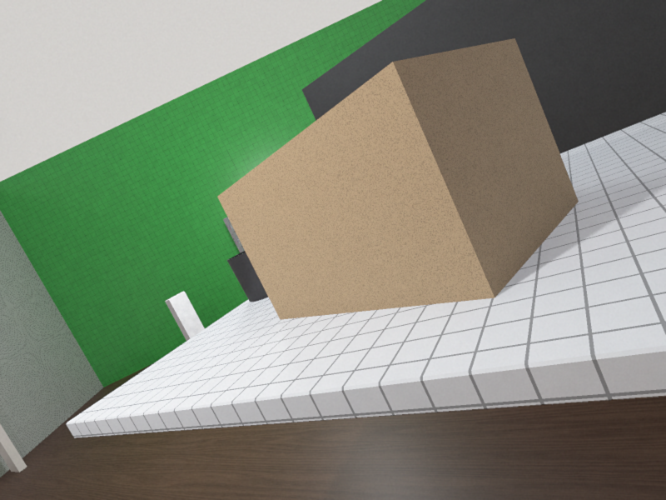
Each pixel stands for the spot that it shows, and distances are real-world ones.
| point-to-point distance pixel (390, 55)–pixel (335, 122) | 1.13 m |
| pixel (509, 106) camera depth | 0.44 m |
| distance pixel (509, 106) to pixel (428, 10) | 1.03 m |
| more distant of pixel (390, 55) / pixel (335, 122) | pixel (390, 55) |
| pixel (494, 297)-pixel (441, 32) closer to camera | pixel (494, 297) |
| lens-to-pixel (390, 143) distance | 0.36 m |
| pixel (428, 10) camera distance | 1.27 m |
